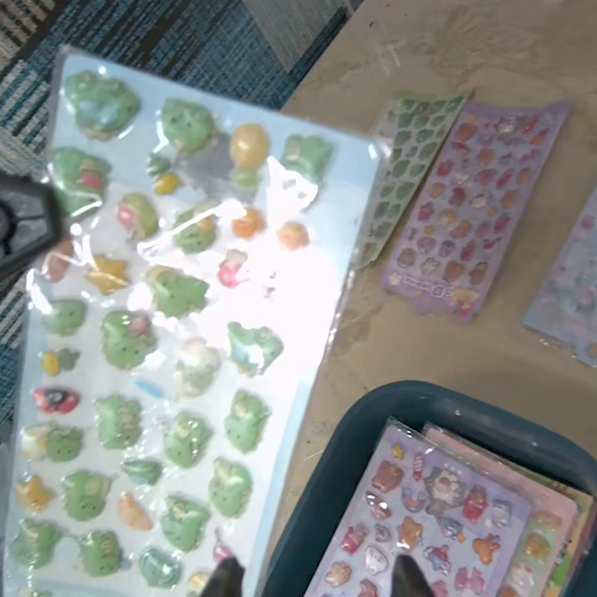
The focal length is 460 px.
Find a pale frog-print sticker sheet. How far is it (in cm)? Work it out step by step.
Location: (163, 344)
Edge pixels: (26, 336), (302, 418)
Span in the image = √((302 − 26)² + (418 − 336)²) = 288 px
True span ≈ 9.6 cm
Depth = focal length × true span / span in the image = 460 × 9.6 / 288 = 15.3 cm
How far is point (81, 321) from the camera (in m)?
0.153
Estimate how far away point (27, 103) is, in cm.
52.4
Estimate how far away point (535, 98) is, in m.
0.414
